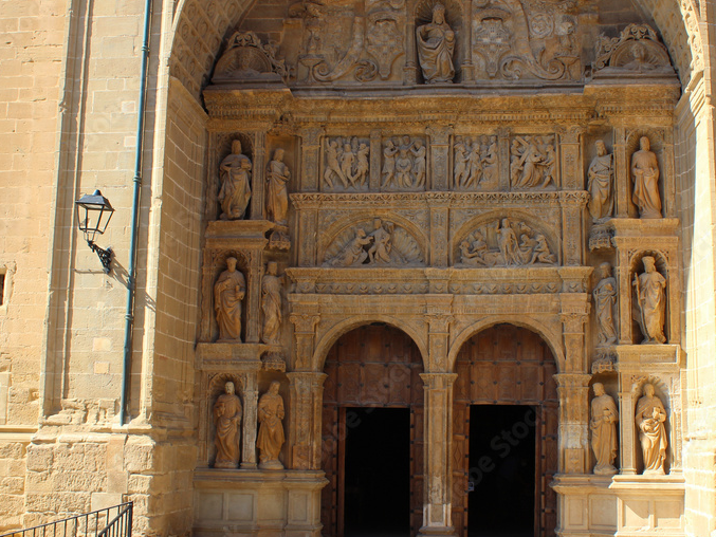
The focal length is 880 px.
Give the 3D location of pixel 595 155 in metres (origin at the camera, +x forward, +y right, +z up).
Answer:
(10.44, 2.86, 1.36)

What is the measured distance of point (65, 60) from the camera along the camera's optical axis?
9704mm

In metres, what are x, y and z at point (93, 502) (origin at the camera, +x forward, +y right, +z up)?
(8.86, -2.62, -2.33)

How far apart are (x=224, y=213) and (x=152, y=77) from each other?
185cm

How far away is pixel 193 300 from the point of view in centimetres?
1033

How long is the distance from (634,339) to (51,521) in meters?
6.50

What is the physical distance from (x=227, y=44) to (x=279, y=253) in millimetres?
2655

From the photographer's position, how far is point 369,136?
1095 centimetres

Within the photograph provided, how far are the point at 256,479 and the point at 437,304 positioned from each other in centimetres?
289

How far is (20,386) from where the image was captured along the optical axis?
1016 cm

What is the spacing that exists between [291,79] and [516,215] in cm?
328

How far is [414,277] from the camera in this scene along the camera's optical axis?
410 inches

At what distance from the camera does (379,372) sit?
10.9m

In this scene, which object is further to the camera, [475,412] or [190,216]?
[475,412]

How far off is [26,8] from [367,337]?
5.75m

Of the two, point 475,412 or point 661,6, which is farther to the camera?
point 475,412

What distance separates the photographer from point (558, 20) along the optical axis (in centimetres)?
1078

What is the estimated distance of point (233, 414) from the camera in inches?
403

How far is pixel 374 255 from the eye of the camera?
10632 mm

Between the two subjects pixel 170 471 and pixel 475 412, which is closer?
pixel 170 471

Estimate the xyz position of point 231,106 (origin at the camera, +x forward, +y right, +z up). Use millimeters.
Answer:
(10786, -1535, 1971)
